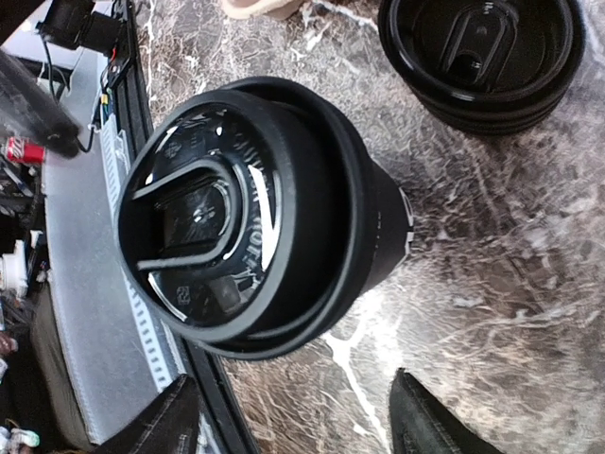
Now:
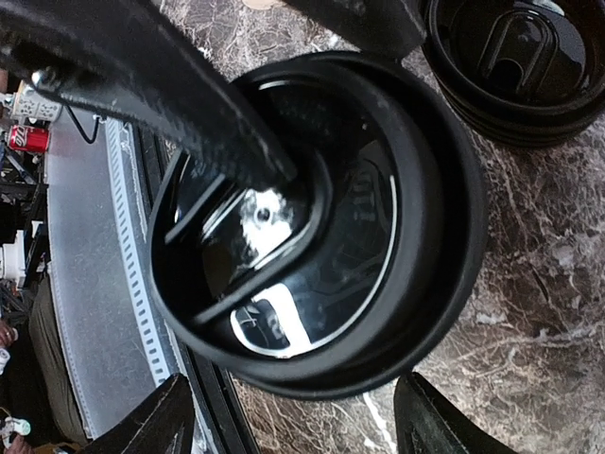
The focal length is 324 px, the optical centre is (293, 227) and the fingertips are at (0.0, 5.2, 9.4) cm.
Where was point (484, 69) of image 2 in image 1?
[444, 64]
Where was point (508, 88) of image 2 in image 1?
[468, 79]
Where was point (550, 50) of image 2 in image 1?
[509, 39]
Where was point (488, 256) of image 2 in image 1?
[462, 241]
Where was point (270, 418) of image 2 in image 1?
[264, 409]
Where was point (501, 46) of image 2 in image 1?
[460, 41]
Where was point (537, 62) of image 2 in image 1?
[496, 52]
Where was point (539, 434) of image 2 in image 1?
[524, 415]
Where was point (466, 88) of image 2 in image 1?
[427, 83]
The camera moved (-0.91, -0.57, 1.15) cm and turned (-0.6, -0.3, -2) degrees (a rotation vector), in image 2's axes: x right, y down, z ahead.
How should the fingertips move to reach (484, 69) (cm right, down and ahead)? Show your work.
Match in image 1: (444, 64)
Lens distortion: too large to triangulate
Depth by eye ≈ 10.6 cm
Right of the camera ≈ 7.8 cm
Down from the camera ≈ -6.5 cm
Offset = (right, down, depth) - fingertips = (7.8, -6.5, 10.6) - (0.0, 5.2, 9.4) = (7.8, -11.7, 1.2) cm
Would closing now pinch that exact spot? no
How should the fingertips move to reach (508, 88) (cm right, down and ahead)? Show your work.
Match in image 1: (468, 79)
Lens distortion: too large to triangulate
Depth by eye ≈ 10.1 cm
Right of the camera ≈ 8.5 cm
Down from the camera ≈ -5.5 cm
Offset = (right, down, depth) - fingertips = (8.5, -5.5, 10.1) - (0.0, 5.2, 9.4) = (8.5, -10.7, 0.7) cm
Would closing now pinch that exact spot? no
